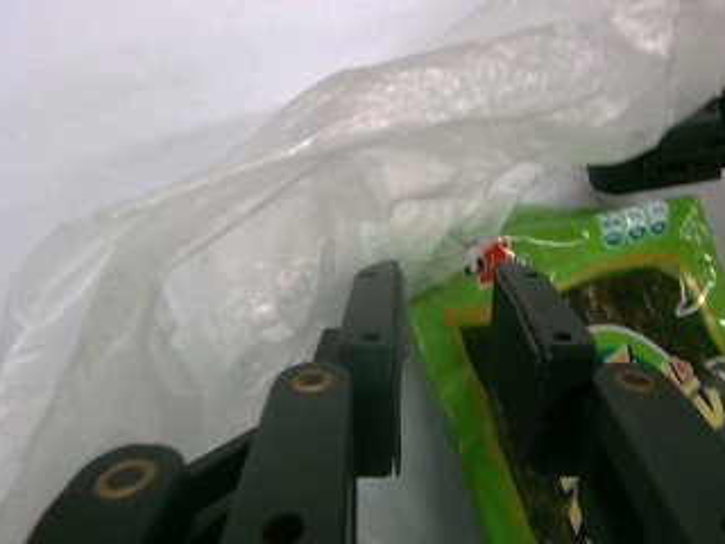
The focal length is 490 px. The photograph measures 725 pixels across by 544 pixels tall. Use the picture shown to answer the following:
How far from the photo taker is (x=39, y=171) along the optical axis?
5.23 inches

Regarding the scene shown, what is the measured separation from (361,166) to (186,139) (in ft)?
0.203

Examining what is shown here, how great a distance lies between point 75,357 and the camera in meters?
0.097

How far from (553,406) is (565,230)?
0.244 feet

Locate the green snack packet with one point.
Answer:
(619, 341)

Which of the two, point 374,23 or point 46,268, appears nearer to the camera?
point 46,268

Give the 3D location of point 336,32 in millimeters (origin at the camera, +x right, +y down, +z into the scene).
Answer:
(-9, -86, 177)

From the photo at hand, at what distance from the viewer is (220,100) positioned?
154mm

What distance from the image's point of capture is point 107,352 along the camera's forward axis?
3.87 inches

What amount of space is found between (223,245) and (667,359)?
4.75 inches

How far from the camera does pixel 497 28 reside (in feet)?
0.654

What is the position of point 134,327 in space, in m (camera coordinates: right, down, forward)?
(-0.045, 0.011, 0.101)

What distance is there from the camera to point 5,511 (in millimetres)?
106

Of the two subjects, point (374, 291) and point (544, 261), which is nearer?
point (374, 291)

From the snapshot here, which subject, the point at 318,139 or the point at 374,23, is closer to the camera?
the point at 318,139

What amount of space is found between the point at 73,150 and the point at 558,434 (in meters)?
0.138

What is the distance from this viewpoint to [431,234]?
0.370 feet

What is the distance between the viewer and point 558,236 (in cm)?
12.9
